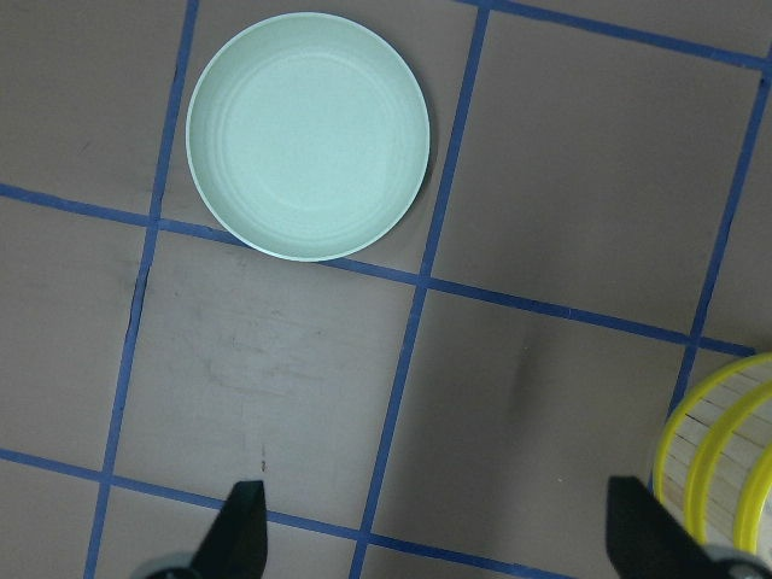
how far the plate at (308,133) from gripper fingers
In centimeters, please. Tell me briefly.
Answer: About 38.0 centimetres straight-line.
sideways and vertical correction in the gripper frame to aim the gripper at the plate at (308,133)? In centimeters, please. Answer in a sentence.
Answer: Shift 8.2 centimetres to the left and 15.9 centimetres up.
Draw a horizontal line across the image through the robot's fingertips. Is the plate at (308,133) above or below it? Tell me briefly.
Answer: In the image, the plate at (308,133) is above the robot's fingertips.
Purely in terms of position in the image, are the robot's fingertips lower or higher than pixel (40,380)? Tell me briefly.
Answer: The robot's fingertips are lower in the image.
